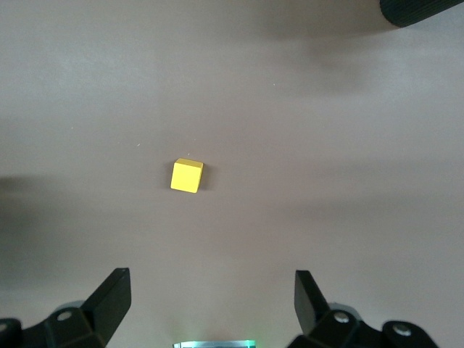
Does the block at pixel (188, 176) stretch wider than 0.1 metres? no
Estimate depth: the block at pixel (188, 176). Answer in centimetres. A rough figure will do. 52
